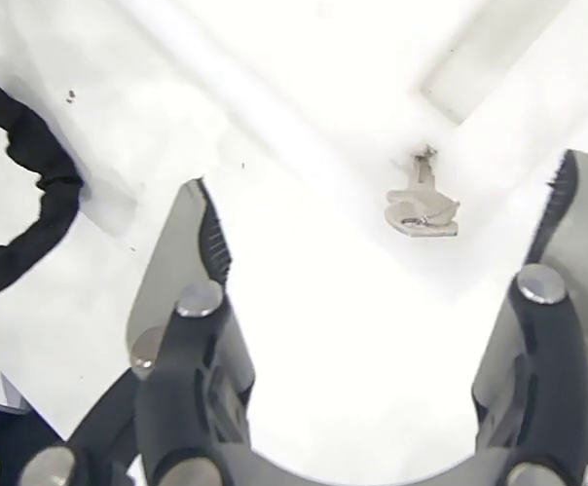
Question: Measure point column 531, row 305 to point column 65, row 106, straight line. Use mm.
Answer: 321 millimeters

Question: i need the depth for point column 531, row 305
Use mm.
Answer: 77 millimeters

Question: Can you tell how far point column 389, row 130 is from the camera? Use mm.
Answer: 181 millimeters

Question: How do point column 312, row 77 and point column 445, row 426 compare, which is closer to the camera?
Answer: point column 312, row 77

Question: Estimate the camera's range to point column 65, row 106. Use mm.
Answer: 316 millimeters

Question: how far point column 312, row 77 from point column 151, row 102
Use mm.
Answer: 129 millimeters

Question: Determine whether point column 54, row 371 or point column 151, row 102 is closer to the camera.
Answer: point column 151, row 102

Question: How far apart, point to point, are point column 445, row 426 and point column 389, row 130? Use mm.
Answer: 170 millimeters

